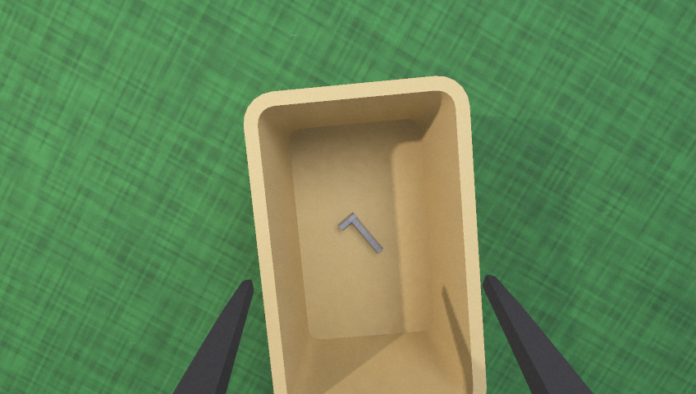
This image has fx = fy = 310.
Input: Forward distance along the gripper's axis, fingertips to the surface at (137, 125) (cm)? Digits only.
Output: 15.6
Input: Forward distance along the gripper's axis, fingertips to the bin near (333, 273) (cm)? Digits only.
Output: 8.9
Input: Forward distance along the gripper's axis, fingertips to the hex key near (361, 231) (cm)? Digits only.
Output: 10.1
Input: Forward distance along the gripper's axis, fingertips to the surface at (469, 235) (cm)? Digits only.
Output: 4.0
Input: Forward distance along the gripper's axis, fingertips to the surface at (451, 20) (cm)? Digits only.
Output: 18.9
Input: What lateral correction lines the TCP up with the bin near (333, 273) (cm)? Digits only. Positive means right.
Output: -1.8
